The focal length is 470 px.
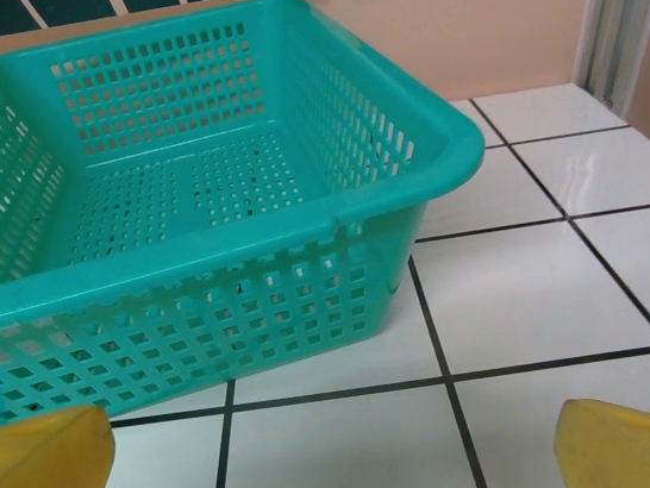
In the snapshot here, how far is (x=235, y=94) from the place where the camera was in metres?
0.433

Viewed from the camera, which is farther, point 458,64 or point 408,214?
point 458,64

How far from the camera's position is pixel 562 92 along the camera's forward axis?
16.72 inches

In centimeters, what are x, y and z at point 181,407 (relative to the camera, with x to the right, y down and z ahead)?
(-6.6, 7.6, 21.4)

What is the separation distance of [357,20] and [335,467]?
0.380 metres

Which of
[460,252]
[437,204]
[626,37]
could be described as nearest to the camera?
[460,252]

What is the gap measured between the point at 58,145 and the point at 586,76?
48.9cm

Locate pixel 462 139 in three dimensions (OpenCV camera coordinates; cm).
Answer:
(4.6, -3.5, 15.8)

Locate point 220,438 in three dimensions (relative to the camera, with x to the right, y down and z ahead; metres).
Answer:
(-0.045, 0.084, 0.199)

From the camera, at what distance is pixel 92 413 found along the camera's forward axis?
0.285 feet

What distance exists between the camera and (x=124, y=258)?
0.437 ft

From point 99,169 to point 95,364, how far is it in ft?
0.945

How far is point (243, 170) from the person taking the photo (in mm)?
383

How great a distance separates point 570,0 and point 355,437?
0.437 m

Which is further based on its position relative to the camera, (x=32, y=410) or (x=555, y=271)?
(x=555, y=271)

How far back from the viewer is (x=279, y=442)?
0.639ft

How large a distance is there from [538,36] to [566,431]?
453 millimetres

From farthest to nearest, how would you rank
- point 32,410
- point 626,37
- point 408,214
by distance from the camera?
point 626,37 > point 32,410 > point 408,214

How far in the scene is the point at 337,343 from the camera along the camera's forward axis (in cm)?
21.9

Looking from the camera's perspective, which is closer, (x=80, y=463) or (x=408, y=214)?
(x=80, y=463)

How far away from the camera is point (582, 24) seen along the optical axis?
44.1cm

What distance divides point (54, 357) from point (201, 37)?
0.326m

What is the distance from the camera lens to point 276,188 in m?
0.353
